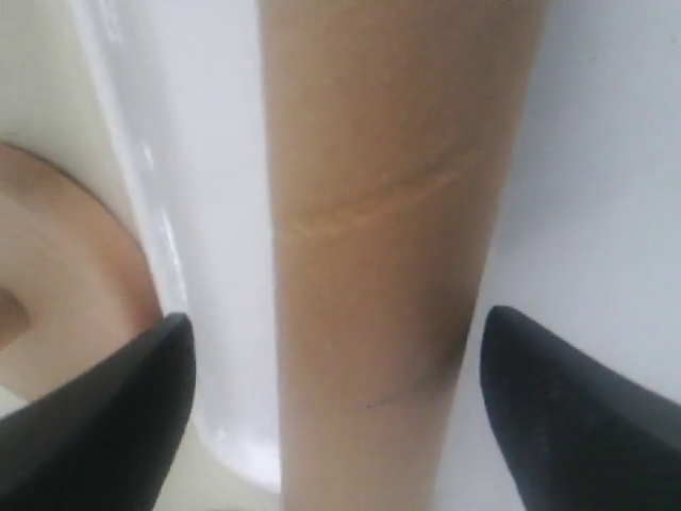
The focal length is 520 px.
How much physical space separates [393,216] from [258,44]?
0.070 meters

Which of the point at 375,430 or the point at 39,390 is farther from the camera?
the point at 39,390

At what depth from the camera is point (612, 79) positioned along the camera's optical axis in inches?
4.58

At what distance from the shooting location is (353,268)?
3.94 inches

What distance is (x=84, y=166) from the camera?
185 millimetres

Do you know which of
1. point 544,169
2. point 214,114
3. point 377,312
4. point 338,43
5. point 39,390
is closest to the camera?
point 338,43

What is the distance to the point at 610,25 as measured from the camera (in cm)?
11.1

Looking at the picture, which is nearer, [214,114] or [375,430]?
[375,430]

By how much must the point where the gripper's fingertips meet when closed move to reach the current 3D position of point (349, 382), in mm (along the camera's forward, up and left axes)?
(-5, -1, -1)

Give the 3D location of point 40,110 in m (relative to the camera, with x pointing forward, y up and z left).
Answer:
(0.179, 0.041, 0.100)

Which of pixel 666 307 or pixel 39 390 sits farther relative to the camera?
pixel 39 390

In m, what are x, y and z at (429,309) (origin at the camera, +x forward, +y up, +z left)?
(0.106, -0.016, -0.018)

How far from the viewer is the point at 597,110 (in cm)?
12.1

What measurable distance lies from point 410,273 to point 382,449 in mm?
51

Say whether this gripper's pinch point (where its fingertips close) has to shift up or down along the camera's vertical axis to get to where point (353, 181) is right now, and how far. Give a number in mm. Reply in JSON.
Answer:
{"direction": "up", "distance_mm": 41}

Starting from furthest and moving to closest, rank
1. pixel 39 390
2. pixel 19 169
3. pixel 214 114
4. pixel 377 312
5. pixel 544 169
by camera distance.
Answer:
pixel 39 390 > pixel 19 169 > pixel 214 114 > pixel 544 169 > pixel 377 312

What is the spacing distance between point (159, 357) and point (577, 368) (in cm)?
7.5

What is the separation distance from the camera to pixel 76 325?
20.2 cm

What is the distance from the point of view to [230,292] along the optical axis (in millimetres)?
183

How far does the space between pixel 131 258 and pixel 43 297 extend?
0.136 feet

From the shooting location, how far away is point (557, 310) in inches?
5.75

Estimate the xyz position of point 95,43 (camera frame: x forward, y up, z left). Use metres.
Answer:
(0.145, 0.052, 0.066)

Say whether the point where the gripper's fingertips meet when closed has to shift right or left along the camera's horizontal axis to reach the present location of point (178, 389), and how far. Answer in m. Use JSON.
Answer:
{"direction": "left", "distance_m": 0.035}

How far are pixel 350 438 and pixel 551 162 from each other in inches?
3.26

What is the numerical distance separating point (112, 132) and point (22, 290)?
84 millimetres

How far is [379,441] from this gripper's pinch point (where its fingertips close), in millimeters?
20

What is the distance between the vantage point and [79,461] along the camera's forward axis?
69 mm
